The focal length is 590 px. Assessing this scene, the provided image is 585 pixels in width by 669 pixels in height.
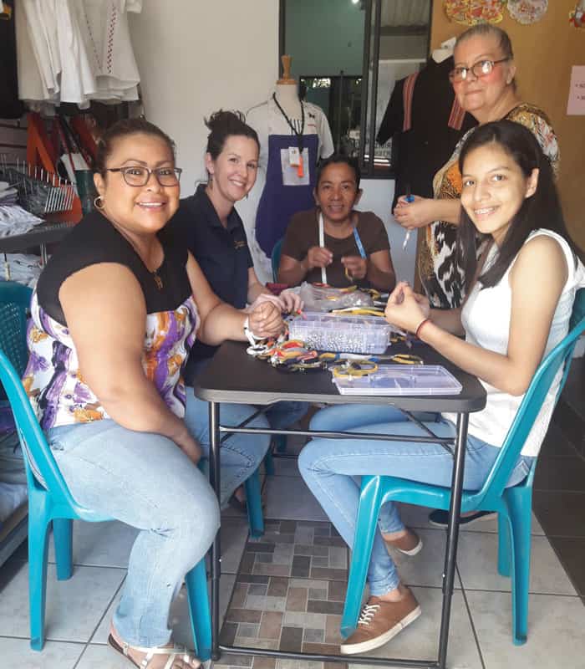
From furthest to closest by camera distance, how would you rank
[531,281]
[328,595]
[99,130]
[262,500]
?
[99,130]
[262,500]
[328,595]
[531,281]

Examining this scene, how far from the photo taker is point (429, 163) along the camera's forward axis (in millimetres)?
3902

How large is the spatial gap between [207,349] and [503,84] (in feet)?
4.27

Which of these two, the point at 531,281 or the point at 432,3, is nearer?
the point at 531,281

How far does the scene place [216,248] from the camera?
2045mm

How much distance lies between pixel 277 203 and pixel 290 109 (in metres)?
0.58

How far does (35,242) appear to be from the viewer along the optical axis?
2.33 m

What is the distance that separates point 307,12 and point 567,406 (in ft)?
15.2

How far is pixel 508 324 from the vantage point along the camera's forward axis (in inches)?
56.1

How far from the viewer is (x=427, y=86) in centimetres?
384

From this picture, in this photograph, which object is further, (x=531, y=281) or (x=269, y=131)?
(x=269, y=131)

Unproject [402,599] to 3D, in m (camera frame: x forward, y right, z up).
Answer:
(1.61, 0.30, -0.72)

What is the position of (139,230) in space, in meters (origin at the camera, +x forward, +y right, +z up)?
(1.52, -0.39, 0.27)

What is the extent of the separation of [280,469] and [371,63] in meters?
3.07

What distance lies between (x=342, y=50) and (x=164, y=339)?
4.85 metres

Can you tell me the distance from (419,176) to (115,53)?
200cm

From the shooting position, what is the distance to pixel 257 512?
6.69 feet

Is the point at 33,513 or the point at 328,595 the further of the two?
the point at 328,595

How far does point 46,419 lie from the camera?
1.44m

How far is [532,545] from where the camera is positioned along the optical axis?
2.04 meters

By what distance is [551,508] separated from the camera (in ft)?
7.48

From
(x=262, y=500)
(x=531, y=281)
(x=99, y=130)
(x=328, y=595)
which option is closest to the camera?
(x=531, y=281)

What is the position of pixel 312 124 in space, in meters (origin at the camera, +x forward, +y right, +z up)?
(3.73, 0.12, 1.32)
